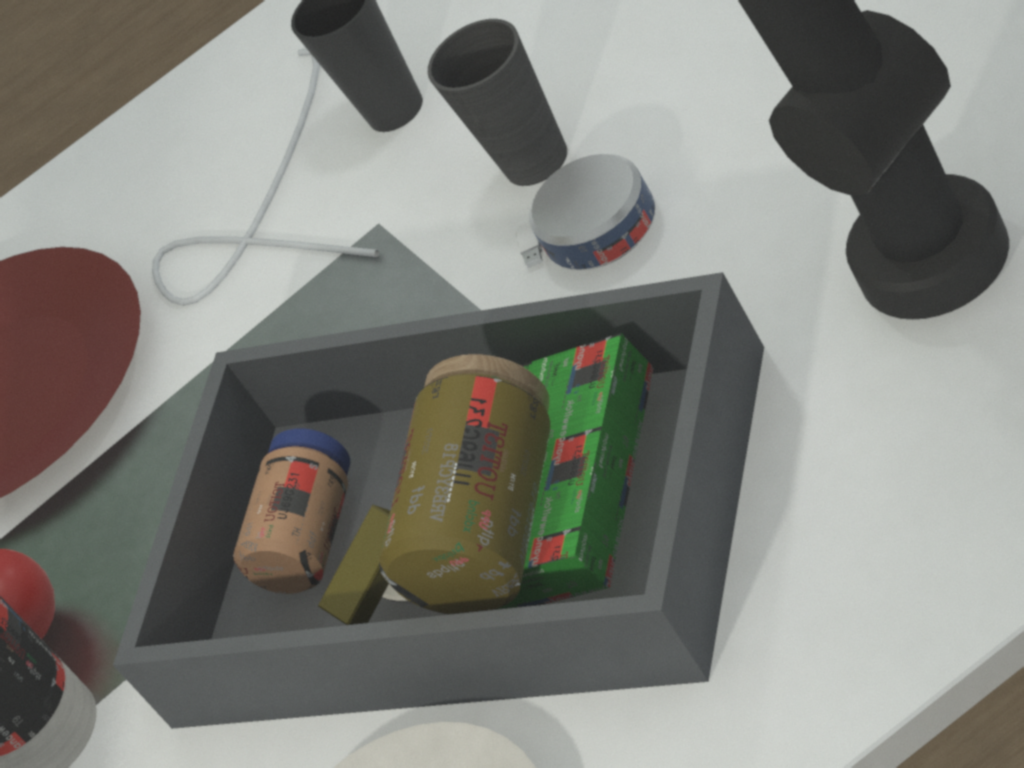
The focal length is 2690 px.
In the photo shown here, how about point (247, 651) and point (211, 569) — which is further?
point (211, 569)

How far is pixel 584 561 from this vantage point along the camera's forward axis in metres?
1.621

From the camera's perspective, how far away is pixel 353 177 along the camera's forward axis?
2.053 meters

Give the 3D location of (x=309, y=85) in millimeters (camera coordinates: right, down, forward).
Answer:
(-162, -238, 2145)

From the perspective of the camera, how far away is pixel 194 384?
197.4 cm

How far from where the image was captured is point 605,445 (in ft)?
5.486

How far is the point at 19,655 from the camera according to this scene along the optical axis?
1.725 m

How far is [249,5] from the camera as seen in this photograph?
3.792 metres

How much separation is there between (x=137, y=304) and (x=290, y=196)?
147 millimetres

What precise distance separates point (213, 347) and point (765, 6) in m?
0.601

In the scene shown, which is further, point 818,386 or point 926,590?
point 818,386

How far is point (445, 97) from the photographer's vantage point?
189.7 centimetres

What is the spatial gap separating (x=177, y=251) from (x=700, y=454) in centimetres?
61.2

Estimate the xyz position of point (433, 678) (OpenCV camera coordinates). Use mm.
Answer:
(-48, 180, 1646)

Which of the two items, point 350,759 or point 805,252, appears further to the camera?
point 805,252

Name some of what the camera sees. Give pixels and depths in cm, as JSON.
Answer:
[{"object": "jar", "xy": [293, 512], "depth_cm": 175.3}]

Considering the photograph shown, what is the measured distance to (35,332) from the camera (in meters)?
2.092

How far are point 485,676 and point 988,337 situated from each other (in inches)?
14.84
